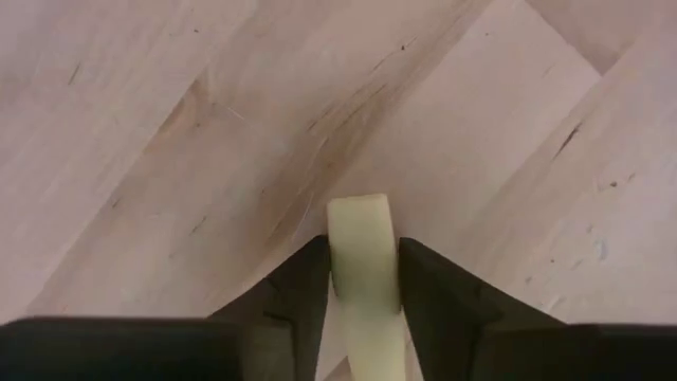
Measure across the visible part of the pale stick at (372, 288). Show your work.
True span: about 1.8 cm
Edge pixels: (334, 292), (397, 286)
Span in the image = sqrt((397 - 334)^2 + (292 - 286)^2) = 63 px
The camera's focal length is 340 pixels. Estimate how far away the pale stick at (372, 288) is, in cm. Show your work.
Distance from the camera = focal length * true span / span in the image = 340 * 1.8 / 63 = 9.7 cm
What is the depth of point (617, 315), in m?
0.11
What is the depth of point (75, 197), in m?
0.10
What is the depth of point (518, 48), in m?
0.10
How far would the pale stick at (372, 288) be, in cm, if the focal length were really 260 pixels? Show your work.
Distance from the camera = focal length * true span / span in the image = 260 * 1.8 / 63 = 7.4 cm
